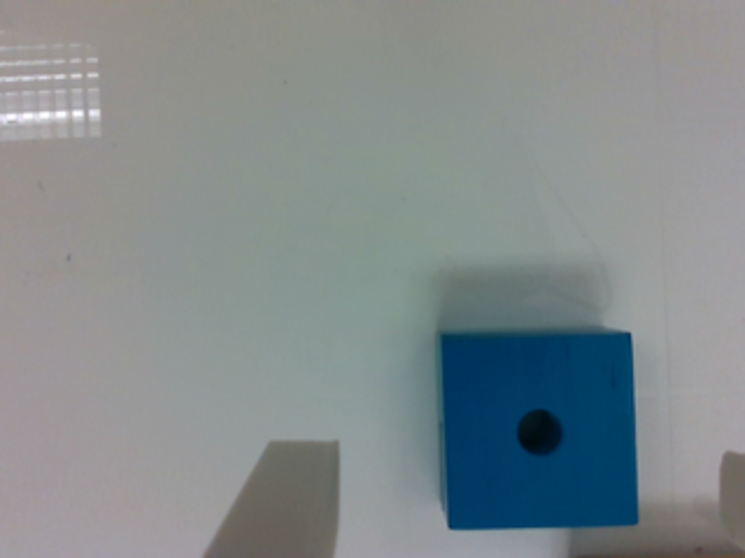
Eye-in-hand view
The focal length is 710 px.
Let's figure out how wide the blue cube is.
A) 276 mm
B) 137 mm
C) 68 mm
C

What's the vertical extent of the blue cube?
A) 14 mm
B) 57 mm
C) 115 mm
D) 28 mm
D

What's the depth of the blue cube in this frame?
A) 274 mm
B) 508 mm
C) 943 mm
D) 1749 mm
A

